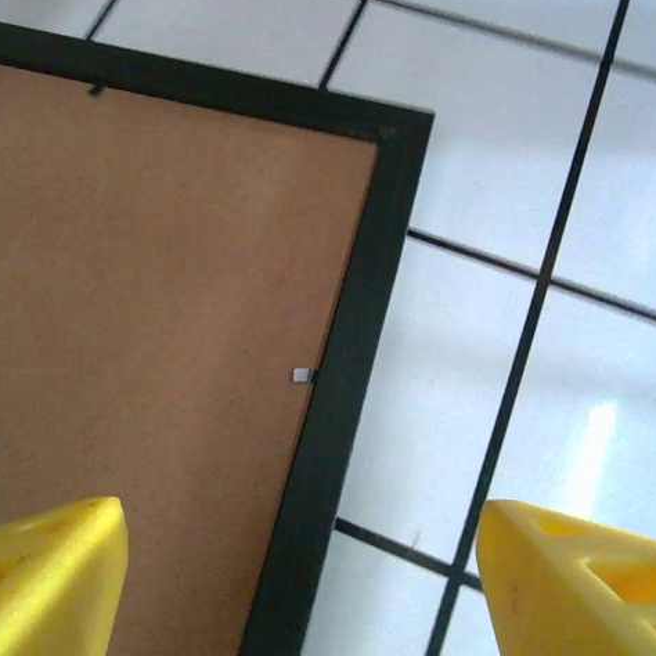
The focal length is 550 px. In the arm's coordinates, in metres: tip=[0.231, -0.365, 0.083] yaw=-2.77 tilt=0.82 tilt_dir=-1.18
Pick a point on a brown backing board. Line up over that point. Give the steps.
Brown backing board: at (89, 295)
Where the gripper would land: (304, 529)
Gap right in the picture ≈ -0.071 m
Gap up in the picture ≈ 0.073 m
Picture right, in the arm's axes = (cos(yaw), sin(yaw)) = (cos(-2.77), sin(-2.77)) = (-0.932, -0.363)
Picture up, in the arm's axes = (-sin(yaw), cos(yaw)) = (0.363, -0.932)
Move = gap right × picture right + gap up × picture up = -0.071 × (-0.932, -0.363) + 0.073 × (0.363, -0.932) = (0.093, -0.042) m
New position = tip + move = (0.231, -0.365) + (0.093, -0.042) = (0.324, -0.407) m
Length of the move = √(0.093² + (-0.042)²) = 0.102 m
Lined up already (within 0.02 m)? 0.102 ≥ 0.02, so no
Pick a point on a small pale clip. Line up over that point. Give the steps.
Small pale clip: at (299, 375)
Where the gripper would land: (304, 529)
Gap right in the picture ≈ -0.002 m
Gap up in the picture ≈ 0.045 m
Picture right, in the arm's axes = (cos(yaw), sin(yaw)) = (cos(-2.77), sin(-2.77)) = (-0.932, -0.363)
Picture up, in the arm's axes = (-sin(yaw), cos(yaw)) = (0.363, -0.932)
Move = gap right × picture right + gap up × picture up = -0.002 × (-0.932, -0.363) + 0.045 × (0.363, -0.932) = (0.018, -0.041) m
New position = tip + move = (0.231, -0.365) + (0.018, -0.041) = (0.249, -0.406) m
Length of the move = √(0.018² + (-0.041)²) = 0.045 m
Lined up already (within 0.02 m)? 0.045 ≥ 0.02, so no
